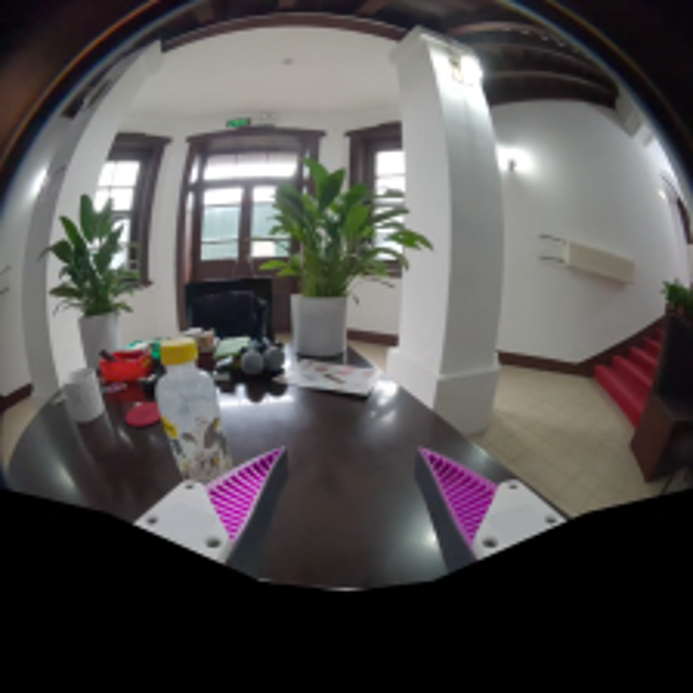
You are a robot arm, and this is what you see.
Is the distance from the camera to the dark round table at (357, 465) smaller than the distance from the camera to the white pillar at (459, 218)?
yes
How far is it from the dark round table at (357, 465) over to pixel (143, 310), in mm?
3700 mm
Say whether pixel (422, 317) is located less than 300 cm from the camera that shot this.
yes
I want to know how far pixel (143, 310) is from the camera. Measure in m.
2.78 m
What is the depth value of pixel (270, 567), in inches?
6 in
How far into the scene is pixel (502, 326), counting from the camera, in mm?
2609 mm
